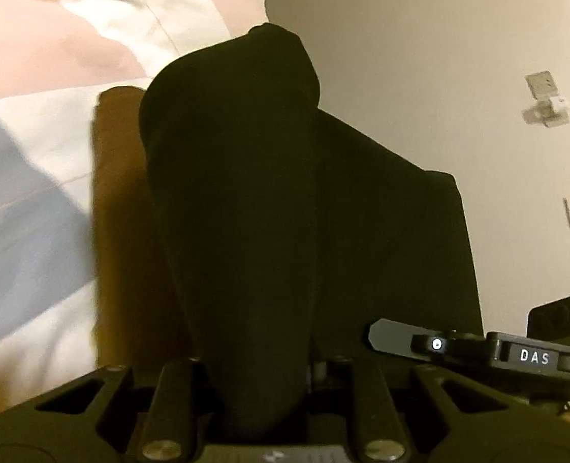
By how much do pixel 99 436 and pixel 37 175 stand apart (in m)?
0.171

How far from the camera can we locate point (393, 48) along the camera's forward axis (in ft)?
3.937

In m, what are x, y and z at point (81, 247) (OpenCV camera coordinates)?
(-0.117, 0.008, 0.195)

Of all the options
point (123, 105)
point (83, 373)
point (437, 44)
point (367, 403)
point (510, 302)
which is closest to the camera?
point (367, 403)

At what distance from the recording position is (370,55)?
1252 millimetres

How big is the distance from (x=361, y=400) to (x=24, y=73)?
0.238 m

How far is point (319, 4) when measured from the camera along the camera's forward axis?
1.401m

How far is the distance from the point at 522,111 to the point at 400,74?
0.440 metres

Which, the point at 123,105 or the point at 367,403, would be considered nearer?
the point at 367,403

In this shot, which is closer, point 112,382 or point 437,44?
point 112,382

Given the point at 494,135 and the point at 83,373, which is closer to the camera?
the point at 83,373

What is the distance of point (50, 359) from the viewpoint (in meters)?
0.162

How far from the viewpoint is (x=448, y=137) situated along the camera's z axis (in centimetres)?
107.9

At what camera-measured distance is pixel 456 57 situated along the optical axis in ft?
3.487

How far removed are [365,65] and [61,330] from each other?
52.77 inches

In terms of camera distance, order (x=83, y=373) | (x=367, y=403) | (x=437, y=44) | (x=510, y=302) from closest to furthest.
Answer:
(x=367, y=403) → (x=83, y=373) → (x=510, y=302) → (x=437, y=44)

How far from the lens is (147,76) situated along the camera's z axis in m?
0.259

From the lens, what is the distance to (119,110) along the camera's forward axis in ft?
0.691

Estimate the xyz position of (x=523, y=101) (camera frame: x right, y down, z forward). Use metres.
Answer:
(0.720, -0.400, 0.932)

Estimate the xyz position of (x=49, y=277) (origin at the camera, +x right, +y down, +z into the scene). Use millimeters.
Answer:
(-126, 23, 173)

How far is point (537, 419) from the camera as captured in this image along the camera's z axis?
58 mm

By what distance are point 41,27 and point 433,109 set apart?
115.4 cm

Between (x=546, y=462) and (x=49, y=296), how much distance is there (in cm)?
21.3
